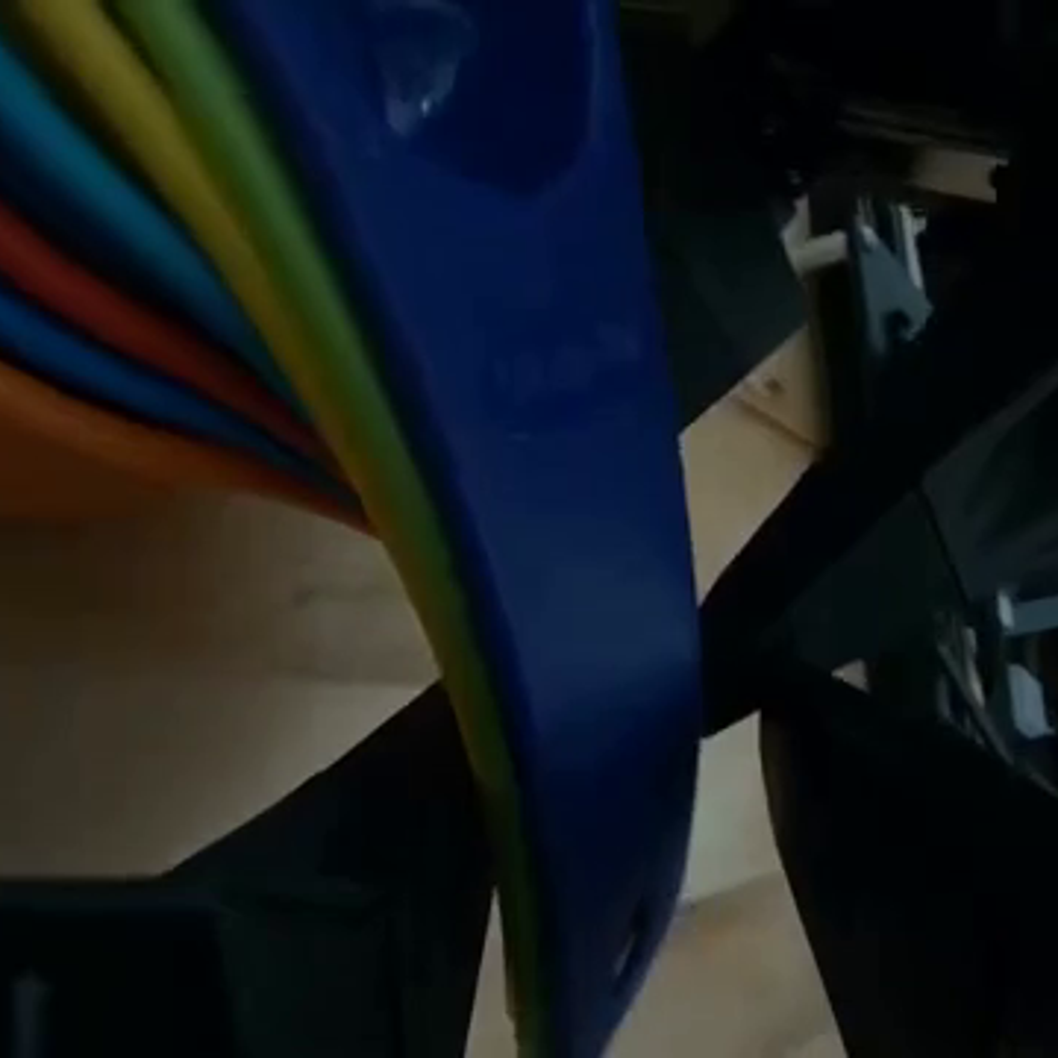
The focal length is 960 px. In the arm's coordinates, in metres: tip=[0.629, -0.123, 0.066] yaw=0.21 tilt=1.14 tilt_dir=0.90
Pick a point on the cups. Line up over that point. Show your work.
Cups: at (489, 442)
Where the gripper would land: (285, 722)
Offset right in the picture ≈ -0.049 m (measured parallel to the ground, though from here the point appears right of the landing spot)
Offset up in the picture ≈ 0.014 m
Picture right, in the arm's axes = (cos(yaw), sin(yaw)) = (cos(0.21), sin(0.21)) = (0.978, 0.208)
Picture up, in the arm's axes = (-sin(yaw), cos(yaw)) = (-0.208, 0.978)
Move = offset right * picture right + offset up * picture up = -0.049 * (0.978, 0.208) + 0.014 * (-0.208, 0.978) = (-0.051, 0.003) m
Goal = tip + move = (0.629, -0.123) + (-0.051, 0.003) = (0.578, -0.120) m
Length of the move = sqrt((-0.051)^2 + 0.003^2) = 0.051 m
Lined up before moving (within 0.02 m)? 0.051 >= 0.02, so no
